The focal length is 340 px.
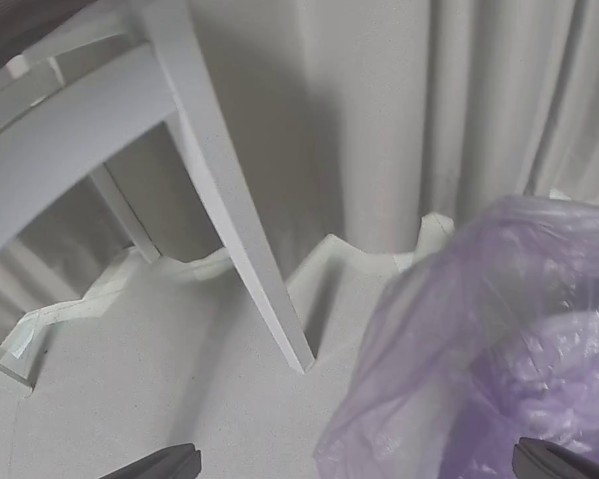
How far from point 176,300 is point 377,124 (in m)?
0.421

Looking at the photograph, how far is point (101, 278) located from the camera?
0.632 metres

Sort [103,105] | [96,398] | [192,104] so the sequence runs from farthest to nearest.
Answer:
1. [96,398]
2. [192,104]
3. [103,105]

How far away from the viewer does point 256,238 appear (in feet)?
0.888

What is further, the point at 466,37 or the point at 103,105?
the point at 466,37

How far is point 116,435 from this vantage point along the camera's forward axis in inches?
16.22

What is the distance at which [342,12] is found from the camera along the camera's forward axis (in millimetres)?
309

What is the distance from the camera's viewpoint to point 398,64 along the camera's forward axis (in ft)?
1.038

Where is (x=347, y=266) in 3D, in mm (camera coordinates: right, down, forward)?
(76, 43, 542)

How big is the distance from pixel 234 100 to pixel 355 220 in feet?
0.801

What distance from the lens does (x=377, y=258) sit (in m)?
0.544

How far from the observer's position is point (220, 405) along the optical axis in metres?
0.420

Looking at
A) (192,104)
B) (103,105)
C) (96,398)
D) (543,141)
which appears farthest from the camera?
(96,398)

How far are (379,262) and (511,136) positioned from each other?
274 mm

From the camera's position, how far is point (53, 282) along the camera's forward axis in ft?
1.763

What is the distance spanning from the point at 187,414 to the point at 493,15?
0.586 m

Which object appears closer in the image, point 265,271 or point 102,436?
point 265,271

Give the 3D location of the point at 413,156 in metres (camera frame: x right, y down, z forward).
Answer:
(0.132, -0.100, 0.386)

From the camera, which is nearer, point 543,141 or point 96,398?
point 543,141

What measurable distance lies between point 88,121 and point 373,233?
40.7cm

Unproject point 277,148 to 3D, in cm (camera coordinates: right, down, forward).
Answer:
(-2.7, -10.7, 40.4)

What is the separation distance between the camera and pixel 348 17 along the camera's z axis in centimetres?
30.8

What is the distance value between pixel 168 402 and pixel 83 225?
33.8 centimetres
